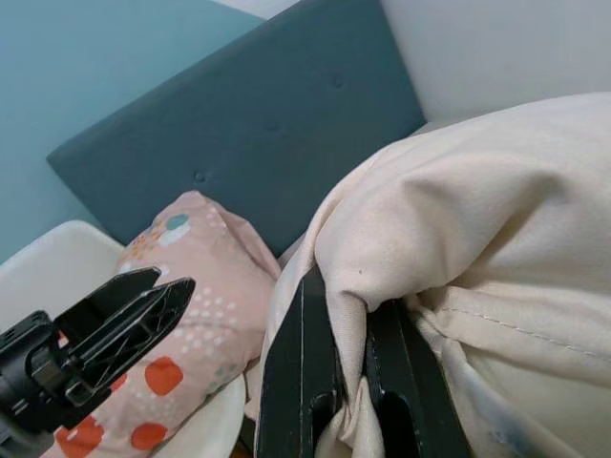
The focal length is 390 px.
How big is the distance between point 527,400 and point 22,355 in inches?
8.41

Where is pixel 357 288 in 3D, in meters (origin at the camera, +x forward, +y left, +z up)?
(0.071, -0.010, -0.012)

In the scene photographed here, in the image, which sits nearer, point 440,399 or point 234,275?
point 440,399

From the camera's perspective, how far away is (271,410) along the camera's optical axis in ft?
0.203

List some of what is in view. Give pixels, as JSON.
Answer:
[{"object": "white chair seat", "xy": [58, 258]}]

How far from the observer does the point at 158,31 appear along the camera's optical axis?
33.80 inches

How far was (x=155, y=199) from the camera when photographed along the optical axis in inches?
33.96

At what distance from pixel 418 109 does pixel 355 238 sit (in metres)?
1.141

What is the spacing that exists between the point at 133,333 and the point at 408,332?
16.9cm

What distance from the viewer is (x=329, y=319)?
2.88 inches

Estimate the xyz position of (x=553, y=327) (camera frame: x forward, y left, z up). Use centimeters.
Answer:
(7.1, -4.6, -1.9)

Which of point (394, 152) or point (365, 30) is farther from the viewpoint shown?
point (365, 30)

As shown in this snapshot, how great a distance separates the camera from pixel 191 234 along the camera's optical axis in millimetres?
792

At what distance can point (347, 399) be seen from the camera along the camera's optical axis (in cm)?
6.6

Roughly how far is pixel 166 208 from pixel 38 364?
715 mm

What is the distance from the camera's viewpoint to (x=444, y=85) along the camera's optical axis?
93.1 centimetres

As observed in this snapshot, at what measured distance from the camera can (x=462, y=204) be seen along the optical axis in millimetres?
73

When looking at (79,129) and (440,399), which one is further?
(79,129)
